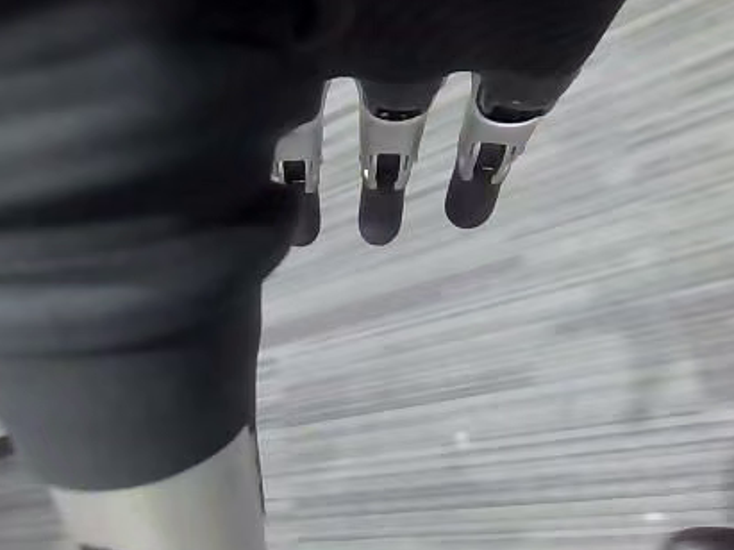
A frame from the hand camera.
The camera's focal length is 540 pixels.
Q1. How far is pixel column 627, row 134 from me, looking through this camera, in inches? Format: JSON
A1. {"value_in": 24.5}

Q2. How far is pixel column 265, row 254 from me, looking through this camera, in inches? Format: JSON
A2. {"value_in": 2.5}

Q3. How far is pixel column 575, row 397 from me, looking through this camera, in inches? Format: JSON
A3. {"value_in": 22.3}

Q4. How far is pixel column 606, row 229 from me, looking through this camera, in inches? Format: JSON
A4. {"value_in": 23.7}

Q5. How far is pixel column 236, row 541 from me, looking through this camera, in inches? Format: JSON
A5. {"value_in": 2.7}

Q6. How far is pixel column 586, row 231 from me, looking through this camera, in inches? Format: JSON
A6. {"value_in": 24.0}

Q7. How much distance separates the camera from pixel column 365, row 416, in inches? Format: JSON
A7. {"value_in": 26.1}

